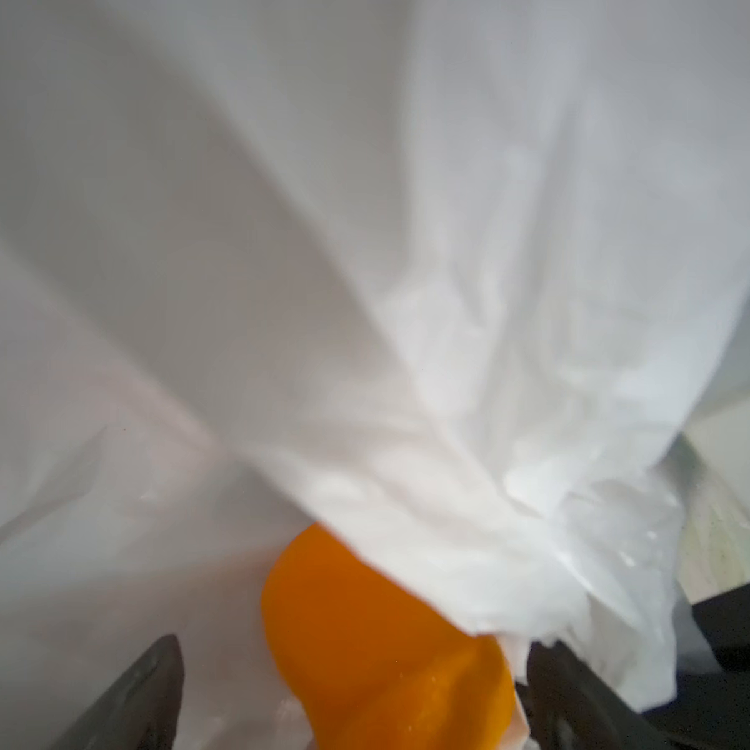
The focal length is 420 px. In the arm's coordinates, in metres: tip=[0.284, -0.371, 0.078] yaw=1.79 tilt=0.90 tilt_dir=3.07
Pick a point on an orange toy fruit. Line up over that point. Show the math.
Orange toy fruit: pixel (398, 683)
Spot straight below the gripper: (323, 645)
Gap right in the image ≈ 0.011 m
Gap up in the image ≈ -0.006 m
Image right, in the arm's axes = (cos(yaw), sin(yaw)) = (cos(1.79), sin(1.79)) = (-0.217, 0.976)
Image up, in the arm's axes = (-sin(yaw), cos(yaw)) = (-0.976, -0.217)
Move = gap right × image right + gap up × image up = 0.011 × (-0.217, 0.976) + (-0.006) × (-0.976, -0.217) = (0.003, 0.012) m
Goal = tip + move = (0.284, -0.371) + (0.003, 0.012) = (0.287, -0.359) m
Length of the move = √(0.003² + 0.012²) = 0.012 m
Lined up to begin with (within 0.02 m)? 0.012 < 0.02, so yes
